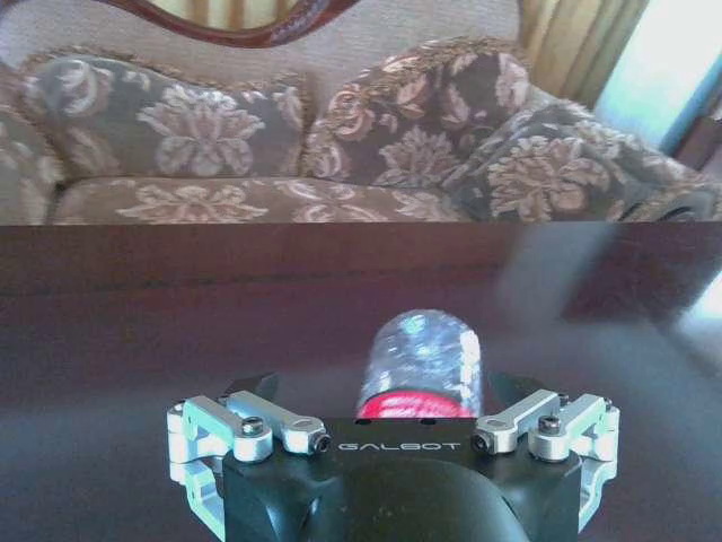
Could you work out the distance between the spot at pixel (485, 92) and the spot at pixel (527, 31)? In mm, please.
1142 millimetres
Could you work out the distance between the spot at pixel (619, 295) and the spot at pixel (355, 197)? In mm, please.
954 millimetres
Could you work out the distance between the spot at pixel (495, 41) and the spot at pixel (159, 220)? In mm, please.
1116 millimetres
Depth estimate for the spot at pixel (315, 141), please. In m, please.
1.338 metres
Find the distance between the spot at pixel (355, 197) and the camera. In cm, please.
131.3 centimetres
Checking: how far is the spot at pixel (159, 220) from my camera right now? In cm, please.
102.1 centimetres
